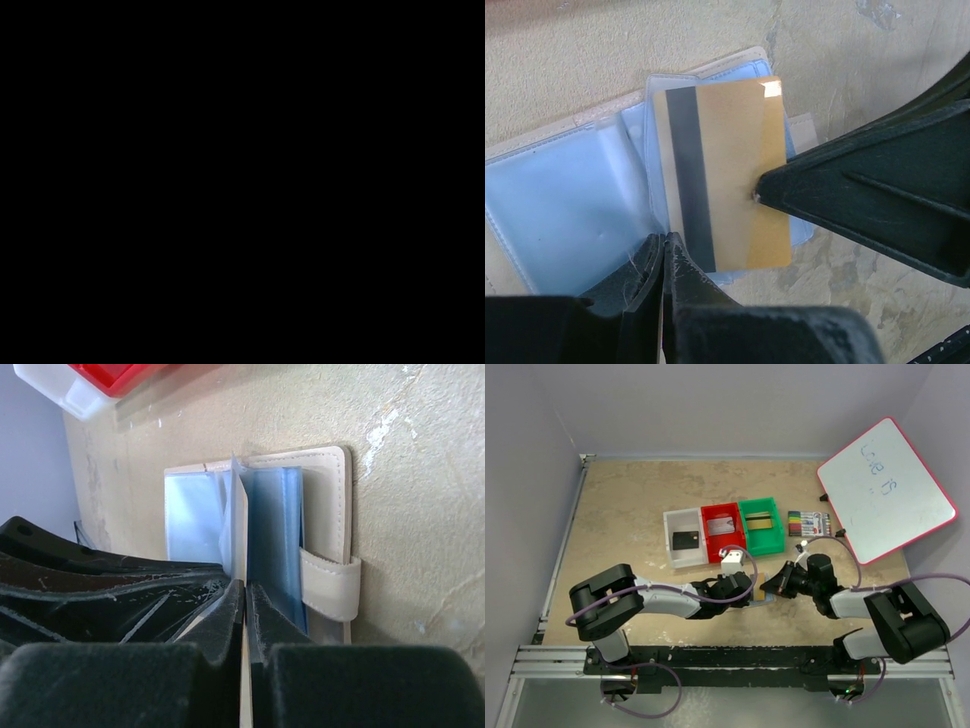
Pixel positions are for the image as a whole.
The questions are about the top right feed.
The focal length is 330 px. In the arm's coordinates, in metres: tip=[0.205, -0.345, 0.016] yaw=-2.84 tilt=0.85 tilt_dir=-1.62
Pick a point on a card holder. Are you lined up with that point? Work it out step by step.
Card holder: pixel (545, 205)
Where the gripper would land if lowered vertically: (660, 237)
Error right in the image ≈ -0.050 m
Error up in the image ≈ 0.017 m
Image right, in the arm's axes = (cos(yaw), sin(yaw)) = (cos(-2.84), sin(-2.84)) = (-0.955, -0.297)
Image up, in the arm's axes = (-sin(yaw), cos(yaw)) = (0.297, -0.955)
Move = error right · image right + error up · image up = -0.050 · (-0.955, -0.297) + 0.017 · (0.297, -0.955) = (0.053, -0.001) m
Goal = tip + move = (0.205, -0.345) + (0.053, -0.001) = (0.258, -0.346) m
Distance to move = √(0.053² + (-0.001)²) = 0.053 m
Lined up (within 0.02 m)? 0.053 ≥ 0.02, so no
